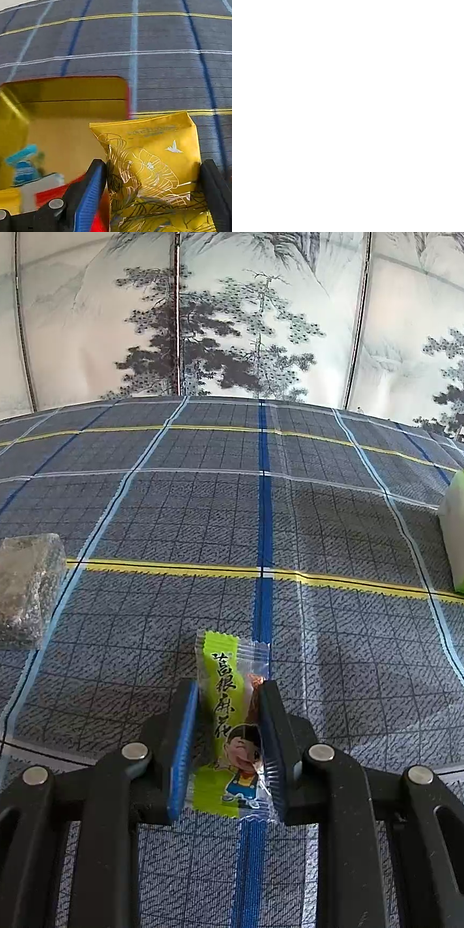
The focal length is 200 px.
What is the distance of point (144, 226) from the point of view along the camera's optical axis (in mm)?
89

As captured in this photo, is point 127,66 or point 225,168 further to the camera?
point 127,66

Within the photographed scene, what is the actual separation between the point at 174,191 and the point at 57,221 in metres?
0.06

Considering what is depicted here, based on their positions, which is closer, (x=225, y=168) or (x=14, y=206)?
(x=14, y=206)

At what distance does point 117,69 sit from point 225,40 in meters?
0.19

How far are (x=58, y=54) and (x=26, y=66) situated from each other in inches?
2.42

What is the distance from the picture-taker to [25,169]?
20.2 centimetres

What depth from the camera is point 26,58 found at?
1.092ft

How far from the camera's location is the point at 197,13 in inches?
13.38

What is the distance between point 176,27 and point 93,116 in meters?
0.21

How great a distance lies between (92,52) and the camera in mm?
313

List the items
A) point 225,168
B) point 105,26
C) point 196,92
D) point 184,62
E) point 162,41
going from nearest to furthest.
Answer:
point 225,168
point 196,92
point 184,62
point 162,41
point 105,26

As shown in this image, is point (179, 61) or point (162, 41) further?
point (162, 41)

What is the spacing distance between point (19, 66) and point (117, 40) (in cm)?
17.8

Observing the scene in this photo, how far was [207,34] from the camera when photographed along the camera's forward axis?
1.007 feet

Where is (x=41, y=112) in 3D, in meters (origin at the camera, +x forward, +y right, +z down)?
(0.268, -0.102, -0.004)

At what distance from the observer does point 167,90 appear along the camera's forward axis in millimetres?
259

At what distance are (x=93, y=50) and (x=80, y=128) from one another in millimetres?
136

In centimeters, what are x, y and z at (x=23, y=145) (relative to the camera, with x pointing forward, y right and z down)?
(25.1, -12.5, 3.9)

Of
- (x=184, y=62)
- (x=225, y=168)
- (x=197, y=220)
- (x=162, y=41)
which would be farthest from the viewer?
(x=162, y=41)

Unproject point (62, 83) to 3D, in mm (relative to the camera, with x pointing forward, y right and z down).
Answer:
(233, -63, -38)

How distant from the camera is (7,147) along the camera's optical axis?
0.25 meters

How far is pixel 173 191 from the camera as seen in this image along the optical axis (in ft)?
0.31
